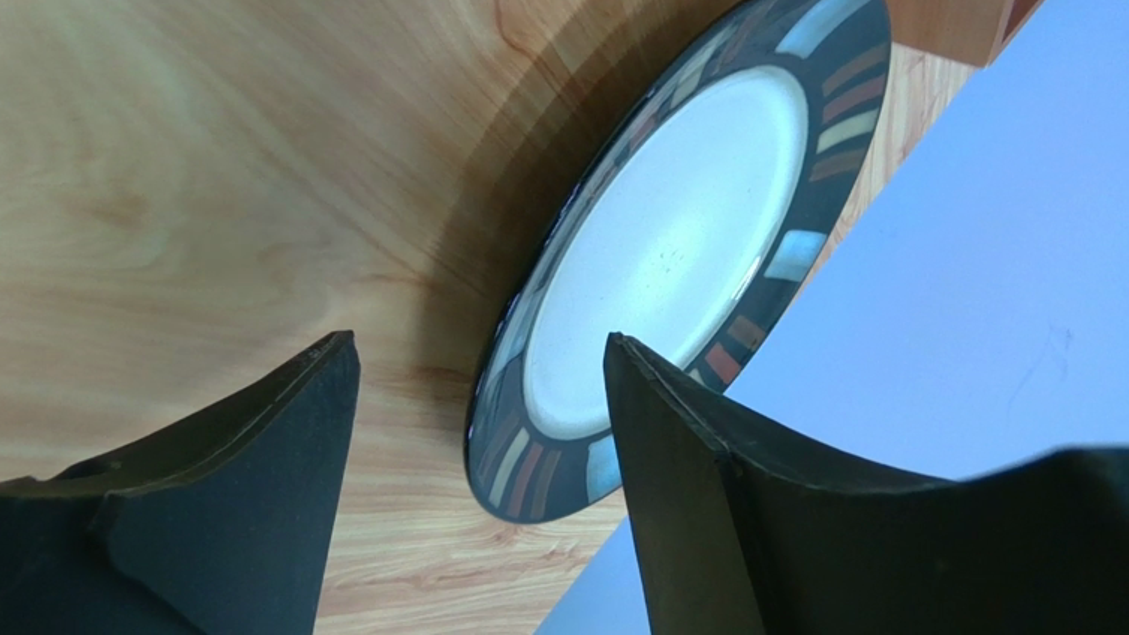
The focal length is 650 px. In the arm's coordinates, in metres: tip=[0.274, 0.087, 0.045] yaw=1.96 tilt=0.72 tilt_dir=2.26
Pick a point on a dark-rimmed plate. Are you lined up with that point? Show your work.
Dark-rimmed plate: pixel (671, 223)
Going straight down, the gripper lands at: (398, 274)
Error right in the picture ≈ 0.113 m
Error up in the picture ≈ -0.030 m (measured in the arm's xy plane; from this camera angle, the point appears above the landing spot)
Picture right, in the arm's axes = (cos(yaw), sin(yaw)) = (cos(1.96), sin(1.96)) = (-0.379, 0.925)
Picture up, in the arm's axes = (-sin(yaw), cos(yaw)) = (-0.925, -0.379)
Move = error right · picture right + error up · picture up = 0.113 · (-0.379, 0.925) + (-0.030) · (-0.925, -0.379) = (-0.015, 0.116) m
Target = tip + move = (0.274, 0.087) + (-0.015, 0.116) = (0.259, 0.203) m
Distance to move = √((-0.015)² + 0.116²) = 0.117 m
Lined up (within 0.02 m)? 0.117 ≥ 0.02, so no
